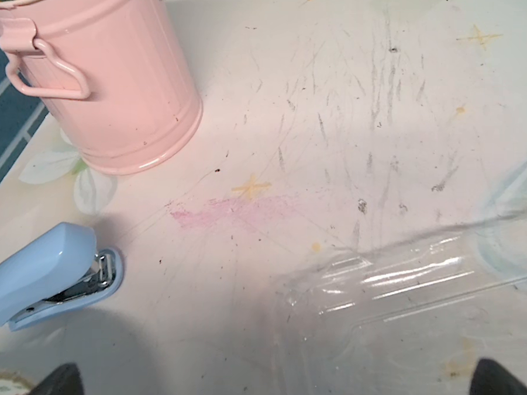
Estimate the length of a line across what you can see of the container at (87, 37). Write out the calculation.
Physical size ≈ 8.7 cm
Edges: (23, 93), (165, 10)
Size in the image = sqrt((165 - 23)^2 + (93 - 10)^2) = 164 px
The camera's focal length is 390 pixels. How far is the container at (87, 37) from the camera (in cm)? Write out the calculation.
Depth = focal length * physical size / size in the image = 390 * 8.7 / 164 = 20.7 cm
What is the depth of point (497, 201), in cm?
20.2
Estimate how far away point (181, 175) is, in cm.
24.9
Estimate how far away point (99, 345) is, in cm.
18.8
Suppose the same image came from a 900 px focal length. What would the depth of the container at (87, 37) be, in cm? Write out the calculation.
Depth = focal length * physical size / size in the image = 900 * 8.7 / 164 = 47.7 cm
